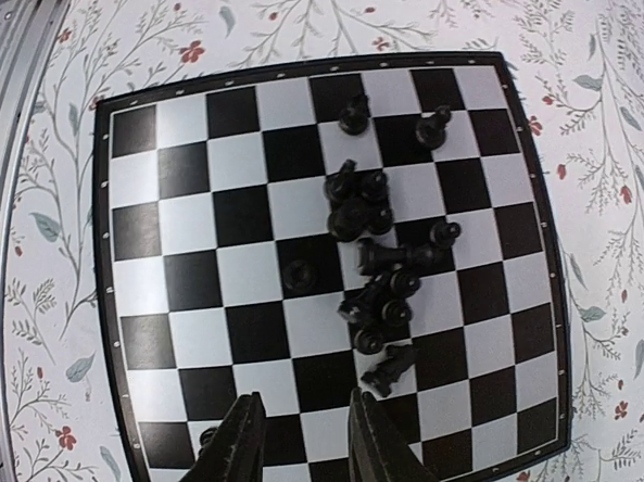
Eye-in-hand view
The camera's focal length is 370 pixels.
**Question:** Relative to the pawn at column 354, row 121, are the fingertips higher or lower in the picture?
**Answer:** The fingertips are lower in the picture.

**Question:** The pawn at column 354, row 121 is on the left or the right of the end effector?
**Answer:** I'm going with right.

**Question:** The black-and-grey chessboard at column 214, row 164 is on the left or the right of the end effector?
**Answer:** I'm going with left.

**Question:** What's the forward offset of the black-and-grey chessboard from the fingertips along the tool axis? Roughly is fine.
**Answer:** About 5 inches, forward only.

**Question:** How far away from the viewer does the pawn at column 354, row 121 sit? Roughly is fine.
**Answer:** Roughly 8 inches from the viewpoint.

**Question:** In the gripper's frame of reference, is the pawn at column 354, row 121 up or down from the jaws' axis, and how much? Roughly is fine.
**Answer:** Roughly 2 inches up.

